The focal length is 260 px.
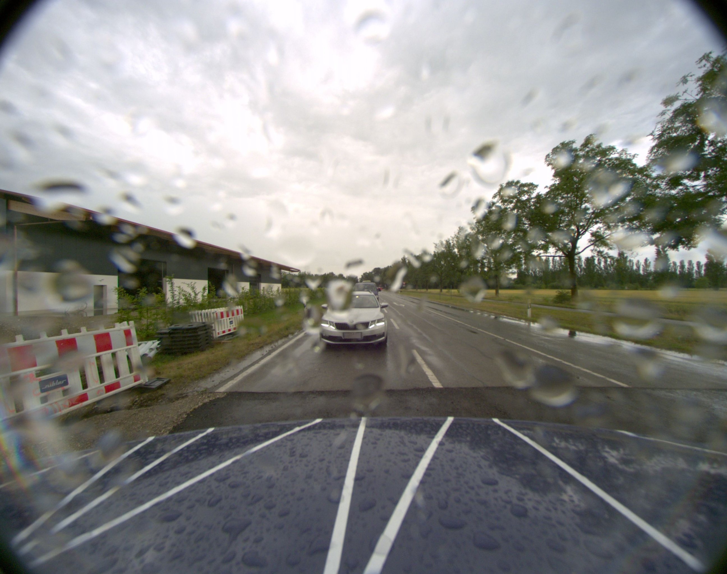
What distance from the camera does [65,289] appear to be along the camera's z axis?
789 inches

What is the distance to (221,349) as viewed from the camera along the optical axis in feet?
27.5

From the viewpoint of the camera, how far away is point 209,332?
8032 millimetres

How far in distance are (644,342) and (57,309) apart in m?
34.8

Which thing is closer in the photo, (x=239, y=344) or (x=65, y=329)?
(x=239, y=344)

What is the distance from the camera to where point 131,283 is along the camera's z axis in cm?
4175

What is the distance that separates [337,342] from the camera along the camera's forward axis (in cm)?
599

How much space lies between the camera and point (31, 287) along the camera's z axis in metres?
18.1

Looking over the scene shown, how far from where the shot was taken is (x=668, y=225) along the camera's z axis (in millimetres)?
10684

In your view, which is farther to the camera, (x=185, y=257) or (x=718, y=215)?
(x=185, y=257)

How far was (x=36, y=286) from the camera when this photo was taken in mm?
18303

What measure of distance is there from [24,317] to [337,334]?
1012 inches

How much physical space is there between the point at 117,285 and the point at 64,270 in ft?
14.4

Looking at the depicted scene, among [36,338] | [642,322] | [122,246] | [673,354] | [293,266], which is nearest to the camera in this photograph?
[673,354]

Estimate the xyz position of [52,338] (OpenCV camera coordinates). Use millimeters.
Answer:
(-11146, 1717, 9110)

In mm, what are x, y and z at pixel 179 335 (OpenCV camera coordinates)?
(-5403, 1337, 7448)

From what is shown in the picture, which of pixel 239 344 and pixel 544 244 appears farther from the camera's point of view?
pixel 544 244

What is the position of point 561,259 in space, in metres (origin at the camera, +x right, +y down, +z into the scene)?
(19.29, -2.96, 25.09)

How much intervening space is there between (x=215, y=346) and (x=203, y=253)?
35.1m

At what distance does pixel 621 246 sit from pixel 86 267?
145 feet

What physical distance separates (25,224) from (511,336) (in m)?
30.6

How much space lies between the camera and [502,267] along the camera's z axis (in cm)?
2844

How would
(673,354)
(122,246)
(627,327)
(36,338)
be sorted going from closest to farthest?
(673,354) → (36,338) → (627,327) → (122,246)
